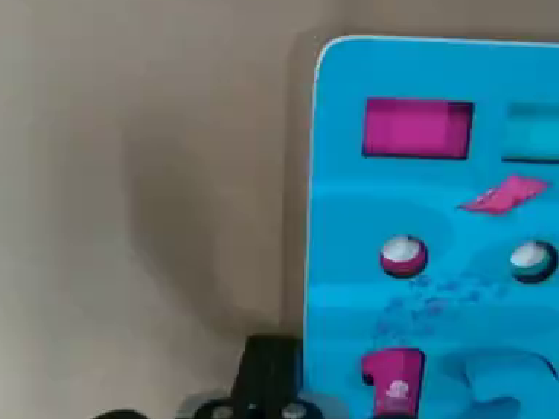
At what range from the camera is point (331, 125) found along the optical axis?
12.6 centimetres

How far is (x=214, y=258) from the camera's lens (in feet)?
0.49

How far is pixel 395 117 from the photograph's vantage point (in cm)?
12.6

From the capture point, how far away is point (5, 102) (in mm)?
140

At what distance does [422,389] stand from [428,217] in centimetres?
4.8

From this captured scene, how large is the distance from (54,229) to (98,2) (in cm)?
6.0

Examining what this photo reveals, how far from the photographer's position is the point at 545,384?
0.464ft

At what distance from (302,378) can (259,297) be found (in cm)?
2.4

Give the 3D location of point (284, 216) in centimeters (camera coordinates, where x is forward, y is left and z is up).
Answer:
(14.5, -0.1, -0.2)

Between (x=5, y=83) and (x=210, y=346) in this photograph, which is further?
(x=210, y=346)

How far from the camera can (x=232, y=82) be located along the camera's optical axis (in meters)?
0.13

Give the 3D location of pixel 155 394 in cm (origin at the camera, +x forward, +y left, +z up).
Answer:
(16.8, 3.6, -5.4)

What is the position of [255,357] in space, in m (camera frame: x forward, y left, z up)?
(0.137, 0.006, -0.035)

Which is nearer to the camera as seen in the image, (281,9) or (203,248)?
(281,9)

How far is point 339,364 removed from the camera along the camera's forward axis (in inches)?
5.73

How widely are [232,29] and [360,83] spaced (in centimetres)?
3.3

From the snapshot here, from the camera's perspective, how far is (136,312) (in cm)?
15.8

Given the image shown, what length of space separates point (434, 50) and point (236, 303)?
0.272 feet

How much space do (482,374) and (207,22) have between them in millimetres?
109

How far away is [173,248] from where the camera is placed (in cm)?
15.0
